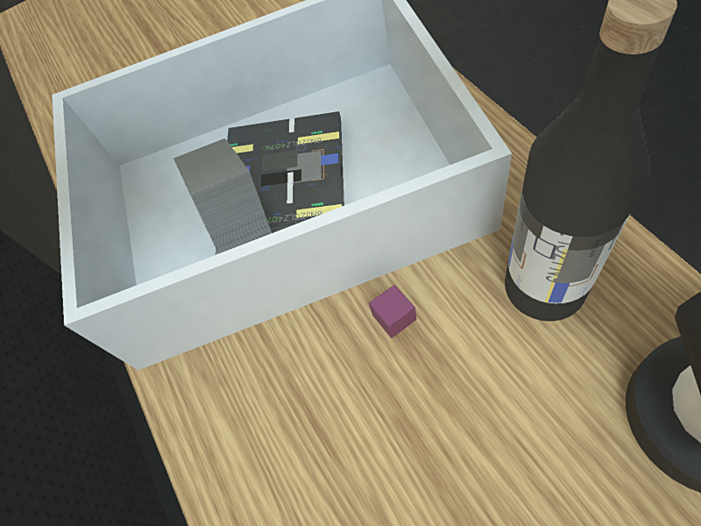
Q: If you stretched a string from the box at (223, 195) straight to the bottle at (586, 169), how long would it be?
A: 12.4 inches
Q: Could you estimate how far the block at (392, 311) is from the camera?
A: 19.3 inches
Q: Which one is less deep in the scene, the box at (223, 195) or the bottle at (586, 169)?
A: the bottle
Q: Of the surface at (403, 311) and the surface at (320, 0), which has the smaller depth?
A: the surface at (403, 311)
Q: Tell me how far into the scene the surface at (208, 330) sits, measured from the camera.
A: 20.5 inches
